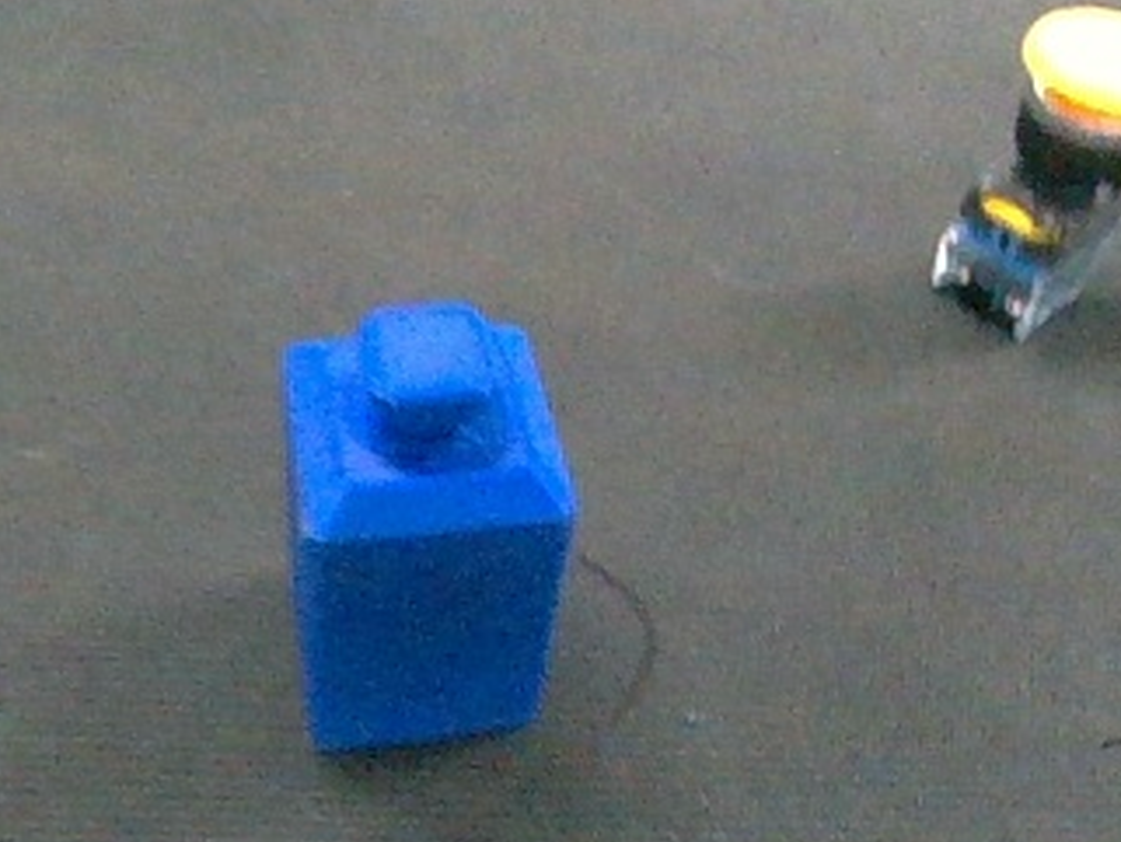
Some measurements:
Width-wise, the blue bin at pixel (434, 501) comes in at 4.7 centimetres.
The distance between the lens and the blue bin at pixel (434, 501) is 23.1 centimetres.
